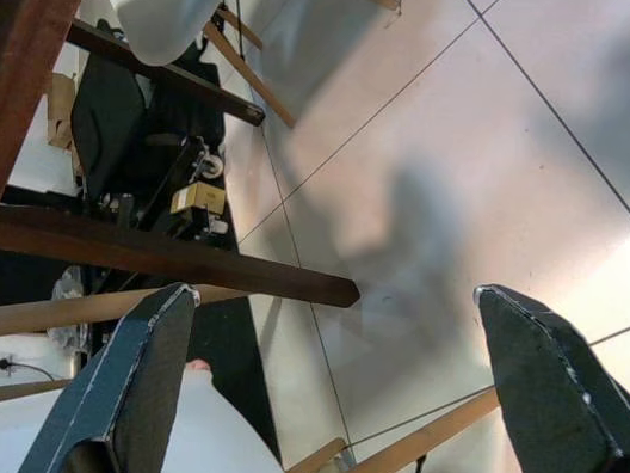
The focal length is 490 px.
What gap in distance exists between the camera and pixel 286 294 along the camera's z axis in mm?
842

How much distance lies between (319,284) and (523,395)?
795 millimetres

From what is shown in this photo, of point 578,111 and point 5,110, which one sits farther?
point 578,111

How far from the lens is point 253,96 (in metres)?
1.433

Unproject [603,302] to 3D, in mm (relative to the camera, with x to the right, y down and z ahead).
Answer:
(380, 87, 654)

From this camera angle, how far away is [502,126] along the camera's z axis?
31.67 inches

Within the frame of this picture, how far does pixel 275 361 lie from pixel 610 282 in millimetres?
696

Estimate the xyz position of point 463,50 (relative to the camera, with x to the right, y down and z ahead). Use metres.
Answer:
(0.267, -0.336, 0.889)

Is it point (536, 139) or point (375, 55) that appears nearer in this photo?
point (536, 139)

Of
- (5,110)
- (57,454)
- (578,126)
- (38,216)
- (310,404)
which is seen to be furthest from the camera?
(310,404)

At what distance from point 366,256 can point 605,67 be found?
49.1cm

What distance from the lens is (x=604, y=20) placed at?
724mm

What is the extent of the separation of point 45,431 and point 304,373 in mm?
987

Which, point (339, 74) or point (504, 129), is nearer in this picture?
point (504, 129)

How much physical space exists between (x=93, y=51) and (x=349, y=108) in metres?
0.564

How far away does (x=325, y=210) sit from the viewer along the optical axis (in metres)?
1.087

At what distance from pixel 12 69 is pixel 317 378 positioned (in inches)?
30.39

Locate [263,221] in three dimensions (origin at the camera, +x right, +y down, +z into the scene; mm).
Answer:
(-135, -41, 1262)

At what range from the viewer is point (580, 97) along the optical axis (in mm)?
725

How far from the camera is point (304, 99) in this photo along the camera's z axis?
4.057 feet

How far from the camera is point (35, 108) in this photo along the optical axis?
0.424 m

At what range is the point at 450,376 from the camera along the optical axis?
2.560ft

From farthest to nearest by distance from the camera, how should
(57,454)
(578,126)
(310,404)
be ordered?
1. (310,404)
2. (578,126)
3. (57,454)
